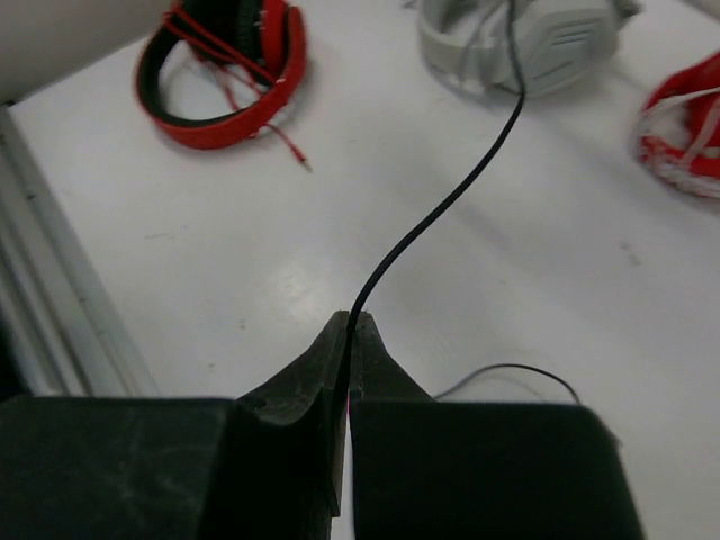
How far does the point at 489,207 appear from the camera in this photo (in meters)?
0.406

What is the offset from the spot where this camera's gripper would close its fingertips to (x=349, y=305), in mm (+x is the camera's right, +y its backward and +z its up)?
(-11, -224, -13)

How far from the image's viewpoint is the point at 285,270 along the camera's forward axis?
15.33 inches

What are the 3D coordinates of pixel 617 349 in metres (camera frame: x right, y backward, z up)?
(0.195, -0.345, -0.065)

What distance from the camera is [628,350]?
1.128 ft

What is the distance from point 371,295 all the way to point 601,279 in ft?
0.637

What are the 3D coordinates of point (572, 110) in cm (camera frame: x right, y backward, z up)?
(20.7, -44.9, 16.0)

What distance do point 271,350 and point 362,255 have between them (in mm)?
112

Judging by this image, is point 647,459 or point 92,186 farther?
point 92,186

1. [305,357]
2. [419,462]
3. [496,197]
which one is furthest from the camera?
[496,197]

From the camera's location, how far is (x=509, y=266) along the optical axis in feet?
1.247

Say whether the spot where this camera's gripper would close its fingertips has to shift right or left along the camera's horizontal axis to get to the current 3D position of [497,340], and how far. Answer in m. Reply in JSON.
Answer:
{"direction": "right", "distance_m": 0.108}

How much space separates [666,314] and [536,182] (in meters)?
0.157

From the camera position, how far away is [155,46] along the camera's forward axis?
0.463 meters

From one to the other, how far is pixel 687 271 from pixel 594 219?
85 mm

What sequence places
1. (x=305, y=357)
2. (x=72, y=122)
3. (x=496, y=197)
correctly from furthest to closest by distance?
(x=72, y=122)
(x=496, y=197)
(x=305, y=357)

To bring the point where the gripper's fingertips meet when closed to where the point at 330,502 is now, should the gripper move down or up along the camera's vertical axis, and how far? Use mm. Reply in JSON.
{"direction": "down", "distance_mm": 19}

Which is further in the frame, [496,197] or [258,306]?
[496,197]

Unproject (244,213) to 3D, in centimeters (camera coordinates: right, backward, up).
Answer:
(-11.8, -41.7, 5.1)

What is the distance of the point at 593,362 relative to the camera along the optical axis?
341mm

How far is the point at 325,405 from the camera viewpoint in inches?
2.99

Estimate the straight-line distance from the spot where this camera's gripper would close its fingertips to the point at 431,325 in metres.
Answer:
0.222

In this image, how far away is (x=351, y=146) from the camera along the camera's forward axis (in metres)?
0.444

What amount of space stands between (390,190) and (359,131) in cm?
8.1

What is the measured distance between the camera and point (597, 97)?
0.456m

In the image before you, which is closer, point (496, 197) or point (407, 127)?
point (496, 197)

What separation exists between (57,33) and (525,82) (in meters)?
0.540
